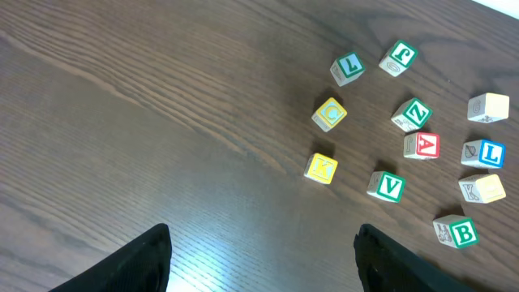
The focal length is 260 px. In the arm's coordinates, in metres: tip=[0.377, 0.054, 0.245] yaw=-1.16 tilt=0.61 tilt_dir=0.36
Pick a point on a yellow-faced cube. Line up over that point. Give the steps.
Yellow-faced cube: pixel (321, 166)
Spot straight below the gripper: (253, 202)
Error right in the picture ≈ 0.082 m
Error up in the picture ≈ 0.045 m
Picture right, in the arm's axes = (cos(yaw), sin(yaw)) = (cos(-1.16), sin(-1.16)) = (0.399, -0.917)
Picture up, in the arm's axes = (-sin(yaw), cos(yaw)) = (0.917, 0.399)
Move = error right · picture right + error up · picture up = 0.082 · (0.399, -0.917) + 0.045 · (0.917, 0.399) = (0.074, -0.057) m
Goal = tip + move = (0.377, 0.054) + (0.074, -0.057) = (0.451, -0.003) m
Length of the move = √(0.074² + (-0.057)²) = 0.093 m
Lined up already (within 0.02 m)? 0.093 ≥ 0.02, so no
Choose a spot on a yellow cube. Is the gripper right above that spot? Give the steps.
Yellow cube: pixel (330, 113)
Spot straight below the gripper: (253, 202)
Error right in the picture ≈ 0.094 m
Error up in the picture ≈ 0.111 m
Picture right, in the arm's axes = (cos(yaw), sin(yaw)) = (cos(-1.16), sin(-1.16)) = (0.399, -0.917)
Picture up, in the arm's axes = (-sin(yaw), cos(yaw)) = (0.917, 0.399)
Move = error right · picture right + error up · picture up = 0.094 · (0.399, -0.917) + 0.111 · (0.917, 0.399) = (0.139, -0.042) m
Goal = tip + move = (0.377, 0.054) + (0.139, -0.042) = (0.516, 0.012) m
Length of the move = √(0.139² + (-0.042)²) = 0.145 m
Lined up (within 0.02 m)? 0.145 ≥ 0.02, so no
